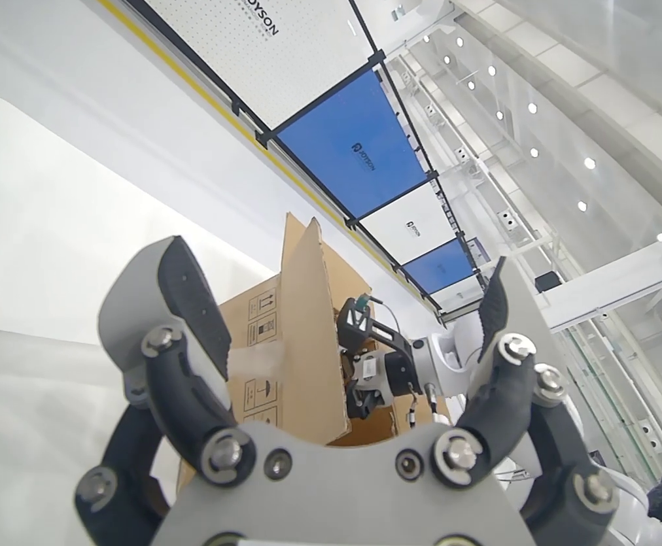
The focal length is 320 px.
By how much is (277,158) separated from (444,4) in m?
7.53

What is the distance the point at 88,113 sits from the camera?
4.022 feet

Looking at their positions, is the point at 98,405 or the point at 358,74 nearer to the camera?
the point at 98,405

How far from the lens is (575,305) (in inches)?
232.51

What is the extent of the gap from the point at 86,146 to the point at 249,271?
3.468 feet

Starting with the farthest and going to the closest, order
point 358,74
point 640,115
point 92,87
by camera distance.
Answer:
point 640,115 → point 358,74 → point 92,87

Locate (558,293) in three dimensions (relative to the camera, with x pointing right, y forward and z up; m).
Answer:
(4.645, 6.138, -0.443)

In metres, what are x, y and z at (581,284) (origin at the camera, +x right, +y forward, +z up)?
(5.024, 5.959, -0.244)

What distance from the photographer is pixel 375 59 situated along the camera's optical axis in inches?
83.64

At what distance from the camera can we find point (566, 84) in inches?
247.30

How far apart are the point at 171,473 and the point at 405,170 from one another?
311.4 centimetres

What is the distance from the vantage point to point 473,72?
763.6cm

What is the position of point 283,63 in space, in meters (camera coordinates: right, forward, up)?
(-0.338, 2.062, 1.469)

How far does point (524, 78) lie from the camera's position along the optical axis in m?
7.11

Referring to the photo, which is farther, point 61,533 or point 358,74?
point 358,74

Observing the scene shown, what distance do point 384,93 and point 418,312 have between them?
3233mm

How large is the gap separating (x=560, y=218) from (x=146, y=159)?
8764 mm

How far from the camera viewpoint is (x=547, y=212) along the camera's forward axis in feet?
24.15

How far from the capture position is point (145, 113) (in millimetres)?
1506

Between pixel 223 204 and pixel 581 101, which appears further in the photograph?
pixel 581 101

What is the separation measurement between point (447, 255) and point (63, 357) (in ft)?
15.02

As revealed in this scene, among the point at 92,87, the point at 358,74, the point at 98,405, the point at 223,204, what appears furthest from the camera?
the point at 358,74

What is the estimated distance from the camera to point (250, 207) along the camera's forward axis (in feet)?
6.56
